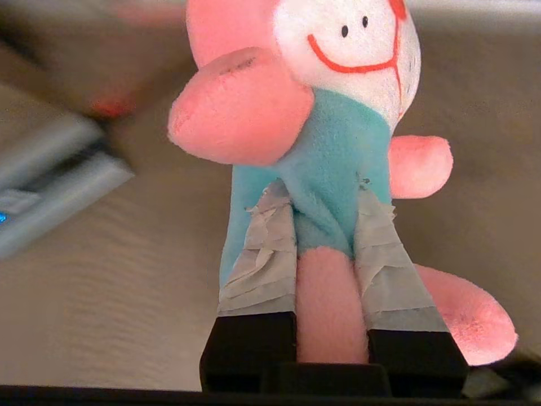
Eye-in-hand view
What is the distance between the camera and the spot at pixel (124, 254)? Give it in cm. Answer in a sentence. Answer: I'd estimate 59.0 centimetres.
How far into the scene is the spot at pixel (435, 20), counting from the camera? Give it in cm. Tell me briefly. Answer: Around 65.6 centimetres.
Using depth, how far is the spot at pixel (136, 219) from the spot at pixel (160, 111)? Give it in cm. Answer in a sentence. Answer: It comes to 17.6 centimetres.
